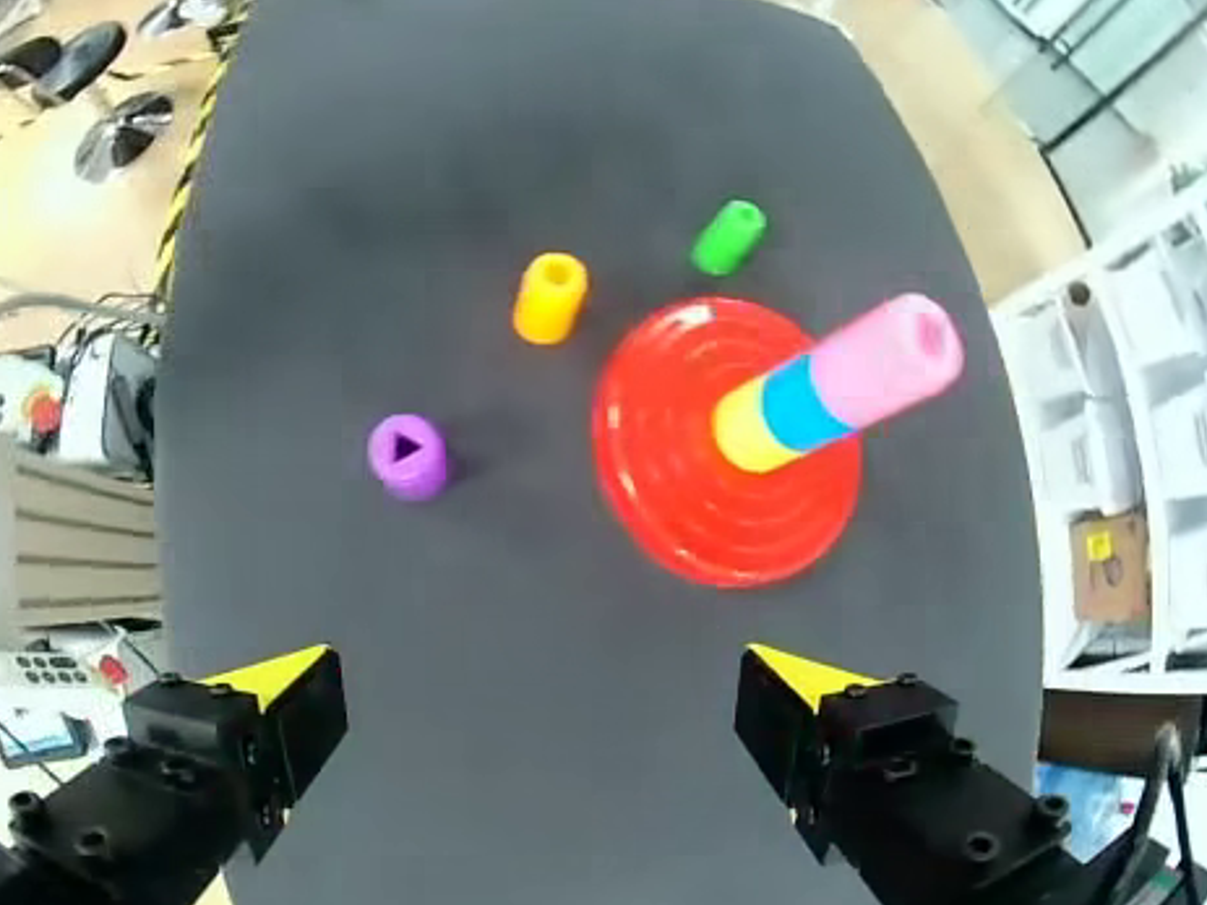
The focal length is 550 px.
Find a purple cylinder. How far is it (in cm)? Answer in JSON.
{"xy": [402, 452], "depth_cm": 24.5}
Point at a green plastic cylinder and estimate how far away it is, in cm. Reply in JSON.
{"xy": [733, 233], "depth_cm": 30.3}
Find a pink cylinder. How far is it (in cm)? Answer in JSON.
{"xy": [895, 356], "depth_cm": 16.4}
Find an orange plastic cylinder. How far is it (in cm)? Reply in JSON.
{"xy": [553, 282], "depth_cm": 27.3}
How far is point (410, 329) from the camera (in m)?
0.300
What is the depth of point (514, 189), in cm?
32.9
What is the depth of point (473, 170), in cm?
32.8
